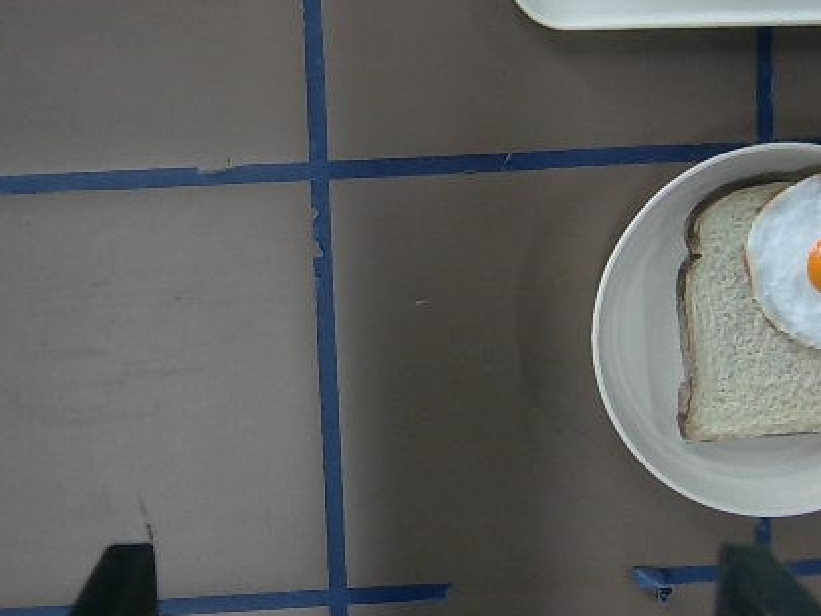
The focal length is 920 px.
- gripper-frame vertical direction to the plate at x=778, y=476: down
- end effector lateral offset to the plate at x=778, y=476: right by 21.4 cm
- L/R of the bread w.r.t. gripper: right
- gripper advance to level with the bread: 32.5 cm
